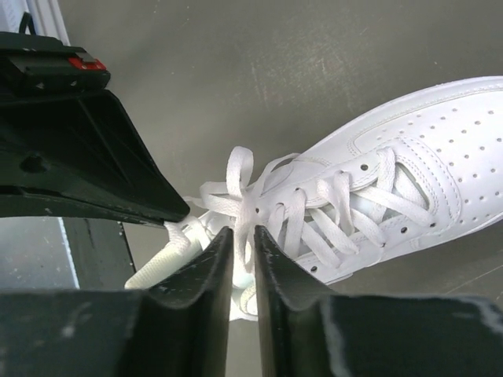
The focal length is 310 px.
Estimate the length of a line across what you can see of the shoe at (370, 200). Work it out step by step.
Physical size ~ 9.3 cm
Edges: (345, 125), (390, 259)
Size in pixels = sqrt((390 - 345)**2 + (259 - 125)**2) = 141 px
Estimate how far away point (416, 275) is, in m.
0.224
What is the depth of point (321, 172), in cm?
18.1
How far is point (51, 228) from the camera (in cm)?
46.1
